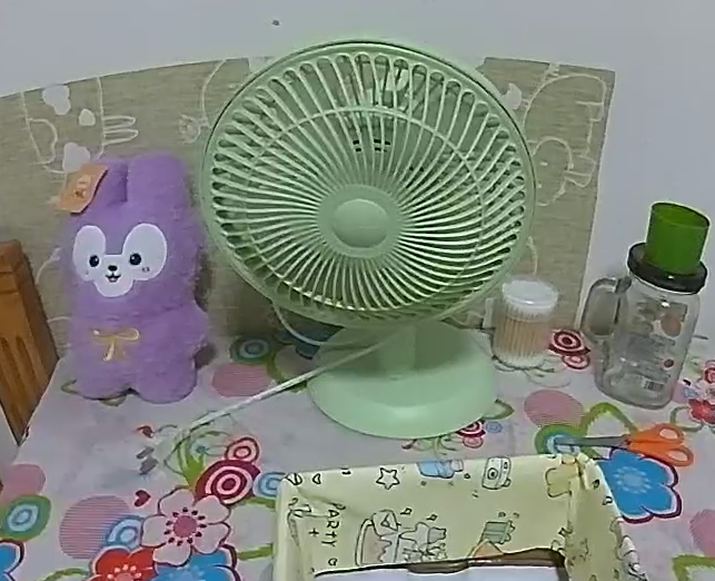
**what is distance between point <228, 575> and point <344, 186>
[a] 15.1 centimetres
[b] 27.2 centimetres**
[b]

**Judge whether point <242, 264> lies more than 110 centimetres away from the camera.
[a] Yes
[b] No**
[b]

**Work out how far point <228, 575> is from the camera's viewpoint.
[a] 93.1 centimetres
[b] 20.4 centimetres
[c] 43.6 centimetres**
[c]

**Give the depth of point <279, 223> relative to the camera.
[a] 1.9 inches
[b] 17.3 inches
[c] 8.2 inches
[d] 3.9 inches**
[b]

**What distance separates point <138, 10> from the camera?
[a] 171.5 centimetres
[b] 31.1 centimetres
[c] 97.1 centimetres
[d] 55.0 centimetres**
[d]

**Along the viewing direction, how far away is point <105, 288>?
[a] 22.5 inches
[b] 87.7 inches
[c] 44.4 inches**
[a]

